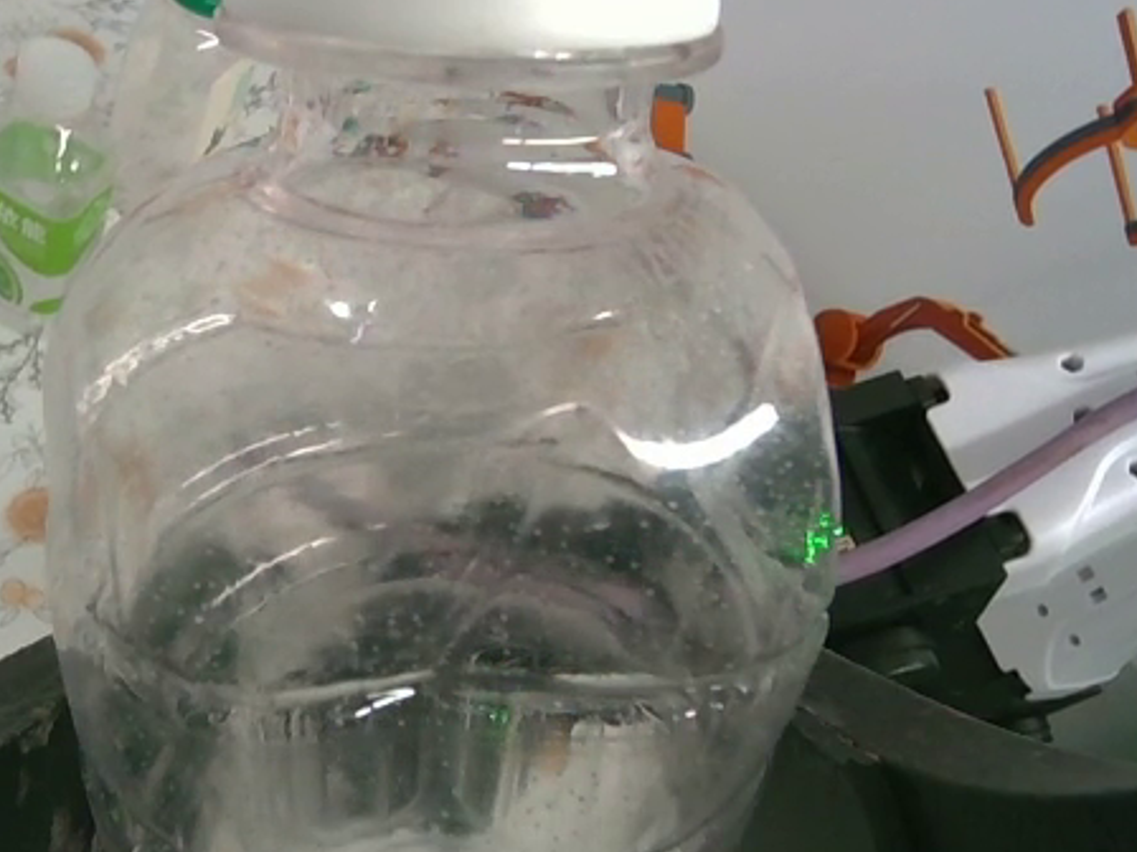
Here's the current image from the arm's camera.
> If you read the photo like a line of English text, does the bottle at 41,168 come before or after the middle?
before
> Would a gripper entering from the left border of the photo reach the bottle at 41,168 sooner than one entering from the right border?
yes
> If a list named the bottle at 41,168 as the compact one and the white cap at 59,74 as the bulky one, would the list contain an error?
yes
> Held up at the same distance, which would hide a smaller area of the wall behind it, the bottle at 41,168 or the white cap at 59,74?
the white cap
